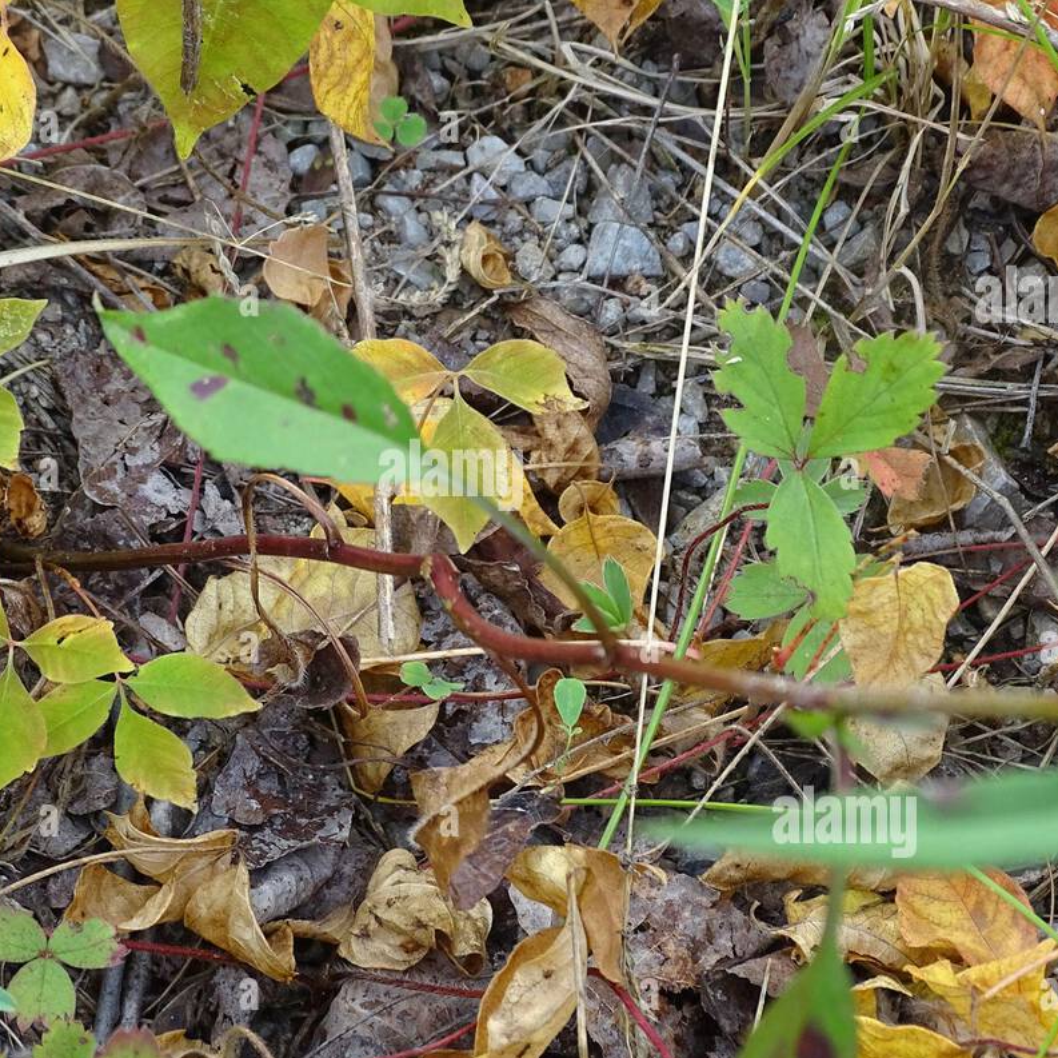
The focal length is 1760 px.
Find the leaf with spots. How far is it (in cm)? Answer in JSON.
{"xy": [266, 387], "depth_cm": 34.2}
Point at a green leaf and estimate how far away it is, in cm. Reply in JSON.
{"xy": [981, 819], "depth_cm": 27.5}
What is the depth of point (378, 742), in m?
0.509
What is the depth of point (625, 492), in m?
0.552
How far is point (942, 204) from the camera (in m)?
0.550
